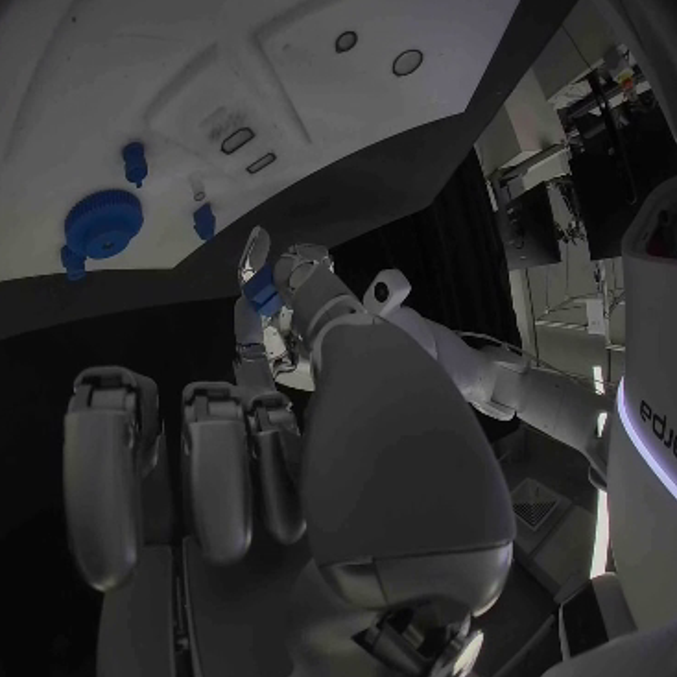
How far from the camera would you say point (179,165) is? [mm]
135
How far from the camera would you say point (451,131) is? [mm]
244
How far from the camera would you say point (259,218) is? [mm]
298
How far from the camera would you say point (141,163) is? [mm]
98
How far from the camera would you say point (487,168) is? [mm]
1169
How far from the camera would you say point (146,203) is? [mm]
147
